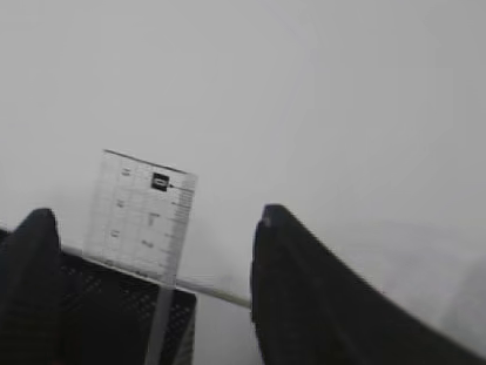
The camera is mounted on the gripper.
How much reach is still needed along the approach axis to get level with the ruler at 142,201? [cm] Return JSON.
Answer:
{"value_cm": 3.7}
